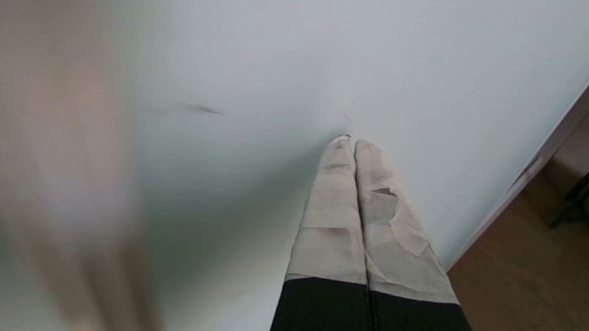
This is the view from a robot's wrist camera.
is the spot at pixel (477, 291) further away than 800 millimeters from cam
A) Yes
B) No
A
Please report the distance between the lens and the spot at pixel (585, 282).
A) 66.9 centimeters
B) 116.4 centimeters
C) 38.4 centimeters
B
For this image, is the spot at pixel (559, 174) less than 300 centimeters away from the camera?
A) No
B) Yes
B
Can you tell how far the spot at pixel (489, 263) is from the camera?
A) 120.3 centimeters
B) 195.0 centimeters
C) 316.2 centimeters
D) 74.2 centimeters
A
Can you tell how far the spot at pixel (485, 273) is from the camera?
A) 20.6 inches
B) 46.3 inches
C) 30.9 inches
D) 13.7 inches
B
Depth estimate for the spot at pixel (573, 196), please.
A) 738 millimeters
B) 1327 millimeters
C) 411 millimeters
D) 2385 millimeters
B
